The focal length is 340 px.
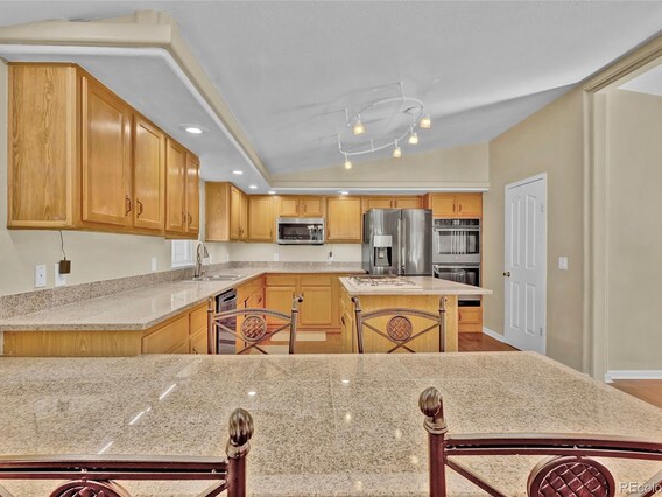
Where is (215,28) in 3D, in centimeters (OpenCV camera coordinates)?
(-55, -104, 160)

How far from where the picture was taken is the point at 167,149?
2518 millimetres

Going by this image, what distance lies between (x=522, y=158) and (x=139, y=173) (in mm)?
4107

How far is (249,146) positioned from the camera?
3.36 m

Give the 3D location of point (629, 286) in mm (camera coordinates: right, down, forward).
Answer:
(2747, 348, 3224)

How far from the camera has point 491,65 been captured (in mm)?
2575

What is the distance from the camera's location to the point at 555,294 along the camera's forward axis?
3491 millimetres

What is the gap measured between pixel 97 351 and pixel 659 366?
448 cm

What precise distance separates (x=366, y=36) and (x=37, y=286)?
2.17 m

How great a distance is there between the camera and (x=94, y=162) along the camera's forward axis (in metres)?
1.69

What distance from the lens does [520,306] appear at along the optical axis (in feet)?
13.6

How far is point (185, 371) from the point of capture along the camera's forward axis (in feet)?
3.91

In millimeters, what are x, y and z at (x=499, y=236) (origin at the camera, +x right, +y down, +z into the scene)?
(2282, -167, 4709)

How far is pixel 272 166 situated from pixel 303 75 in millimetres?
2380

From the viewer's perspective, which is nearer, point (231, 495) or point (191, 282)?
point (231, 495)

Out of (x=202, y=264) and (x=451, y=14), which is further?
(x=202, y=264)

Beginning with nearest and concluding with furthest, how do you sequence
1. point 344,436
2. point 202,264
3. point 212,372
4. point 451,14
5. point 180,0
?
1. point 344,436
2. point 212,372
3. point 180,0
4. point 451,14
5. point 202,264

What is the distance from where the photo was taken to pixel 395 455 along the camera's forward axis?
27.1 inches

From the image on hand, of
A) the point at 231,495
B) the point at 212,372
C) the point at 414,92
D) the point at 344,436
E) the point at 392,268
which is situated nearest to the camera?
the point at 231,495

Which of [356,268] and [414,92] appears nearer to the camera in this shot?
[414,92]

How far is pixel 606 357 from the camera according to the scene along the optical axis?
307cm

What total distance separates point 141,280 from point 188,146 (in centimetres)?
118

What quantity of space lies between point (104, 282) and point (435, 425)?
244 cm
